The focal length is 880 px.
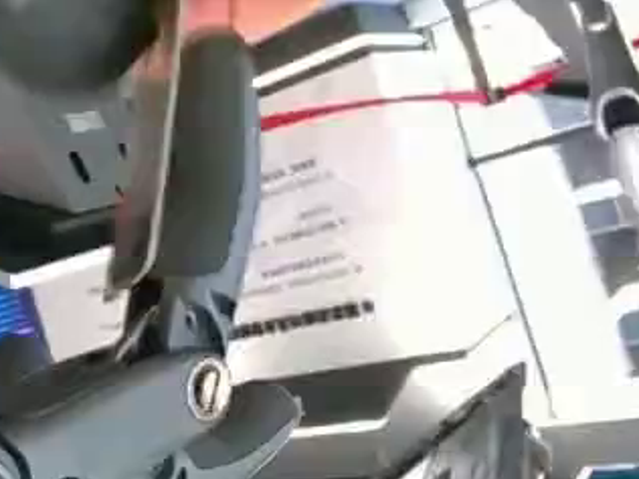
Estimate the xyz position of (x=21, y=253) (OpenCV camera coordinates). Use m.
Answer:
(-0.352, 0.018, 0.994)

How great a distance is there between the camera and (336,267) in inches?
225.52

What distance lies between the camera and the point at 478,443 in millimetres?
3312

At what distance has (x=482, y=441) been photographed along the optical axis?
333.9cm

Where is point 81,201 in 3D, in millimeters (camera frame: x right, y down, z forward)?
(-308, -50, 1104)

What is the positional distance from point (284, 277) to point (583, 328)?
1.98 m

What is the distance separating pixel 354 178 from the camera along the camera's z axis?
5.59 m

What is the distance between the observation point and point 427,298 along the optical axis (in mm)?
5532

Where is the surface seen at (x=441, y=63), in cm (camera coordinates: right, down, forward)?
(78.9, -120.1, 621.6)

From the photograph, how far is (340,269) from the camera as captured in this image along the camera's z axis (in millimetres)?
5725

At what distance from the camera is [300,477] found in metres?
6.12

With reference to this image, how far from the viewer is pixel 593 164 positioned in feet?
20.03

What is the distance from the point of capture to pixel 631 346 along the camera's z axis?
20.277 feet
